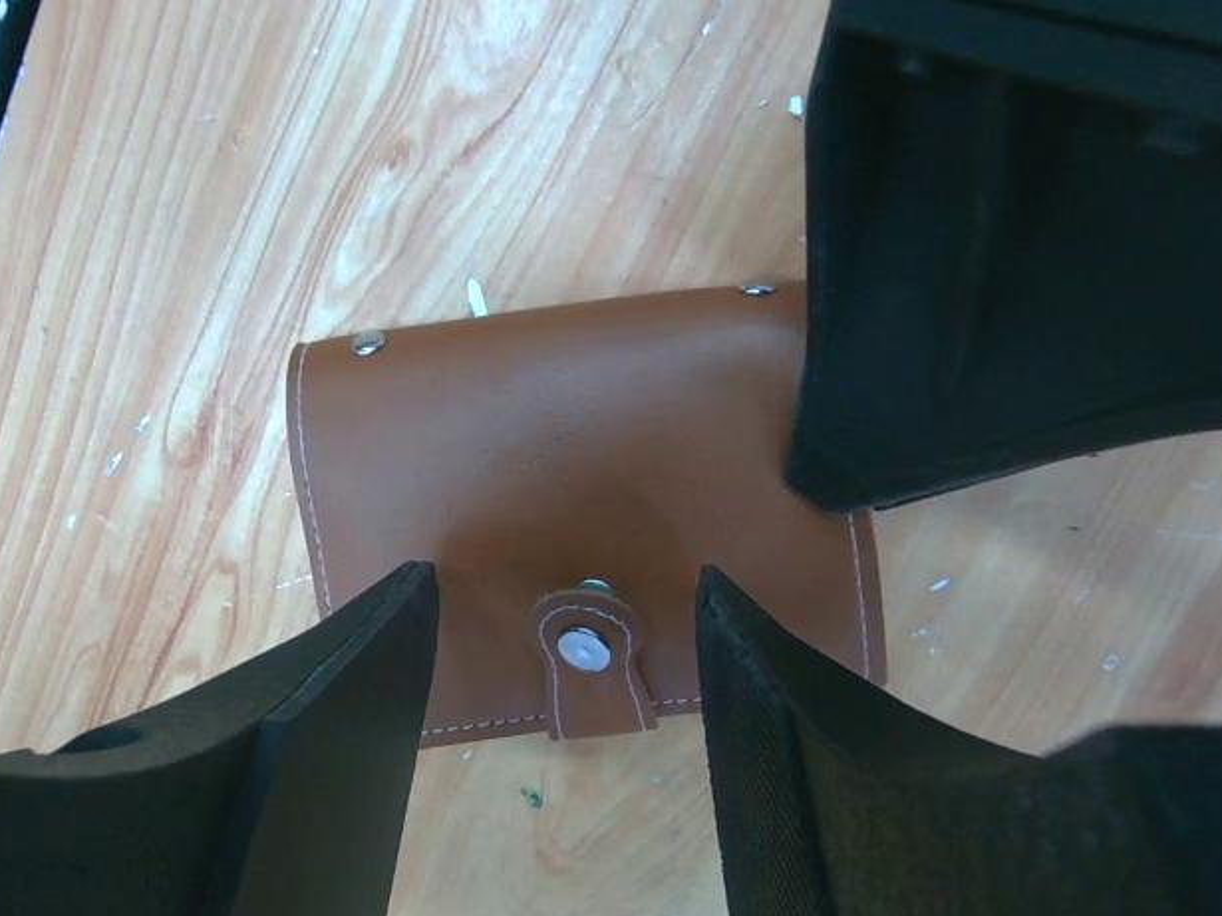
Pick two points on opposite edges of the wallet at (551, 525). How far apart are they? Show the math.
True size ≈ 8.8 cm
Edges: (310, 561), (788, 490)
Size in pixels = √((788 − 310)² + (561 − 490)²) = 483 px
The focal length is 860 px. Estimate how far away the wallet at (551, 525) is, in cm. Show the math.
Distance = focal length × true size / size in pixels = 860 × 8.8 / 483 = 15.7 cm
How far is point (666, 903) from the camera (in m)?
0.192
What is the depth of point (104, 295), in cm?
17.3
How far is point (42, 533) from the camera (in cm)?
18.2
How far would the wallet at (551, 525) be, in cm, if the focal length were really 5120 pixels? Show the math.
Distance = focal length × true size / size in pixels = 5120 × 8.8 / 483 = 93.3 cm
